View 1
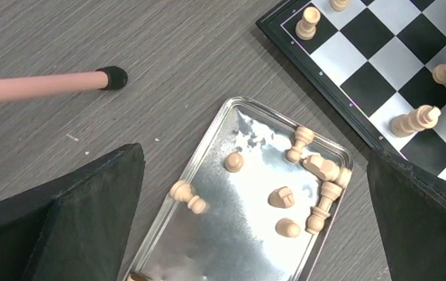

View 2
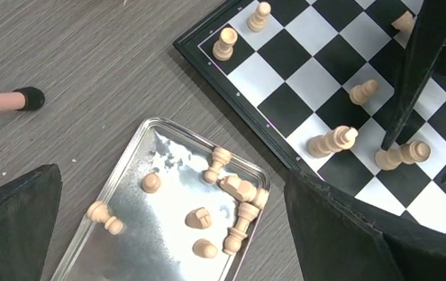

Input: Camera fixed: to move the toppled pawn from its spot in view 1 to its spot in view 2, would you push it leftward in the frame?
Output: Yes
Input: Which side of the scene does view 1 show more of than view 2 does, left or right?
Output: Left
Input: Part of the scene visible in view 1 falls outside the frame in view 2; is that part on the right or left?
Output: Left
